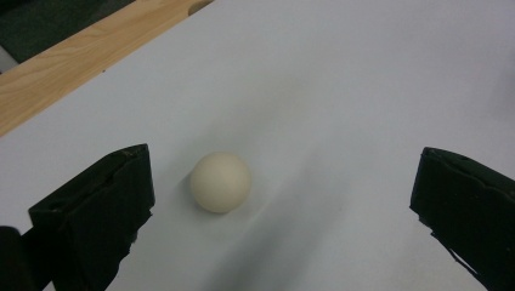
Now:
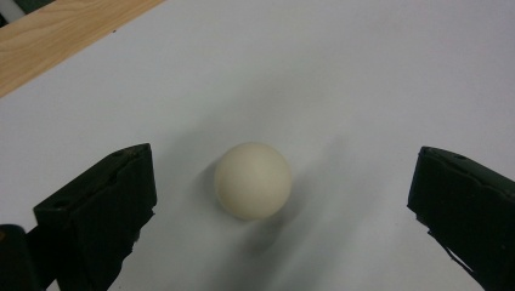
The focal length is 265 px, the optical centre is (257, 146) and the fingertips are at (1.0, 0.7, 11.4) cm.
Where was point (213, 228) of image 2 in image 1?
[194, 224]
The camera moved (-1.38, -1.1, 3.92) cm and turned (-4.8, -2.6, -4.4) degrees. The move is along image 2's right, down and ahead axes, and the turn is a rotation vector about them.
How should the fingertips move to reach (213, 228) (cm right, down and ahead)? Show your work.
Same point in image 1: (194, 224)
Lens distortion: small
Corrected for the turn = (194, 224) rotated by (4.8, 2.6, 4.4) degrees = (203, 195)
Parallax in y = 195 - 228 = -33 px
Pixels from centre = 195 - 146 = 49 px
Depth = (focal length × move down - pixels from centre × move ahead) / parallax = (265 × (-1.1) - 49 × 3.92) / (-33) = (-291.5 - 192.08) / (-33) = -483.58 / (-33) = 14.7 cm
Right of the camera = (x - centre x) × depth / focal length = (213 - 257) × 14.7 / 265 = -2.4 cm
Down from the camera = (y - centre y) × depth / focal length = (228 - 146) × 14.7 / 265 = 4.5 cm
From the fingertips = (right, down, depth) - fingertips = (-2.4, 4.5, 14.7) - (1.0, 0.7, 11.4) = (-3.4, 3.8, 3.3) cm
Would the fingertips close on that exact spot? no
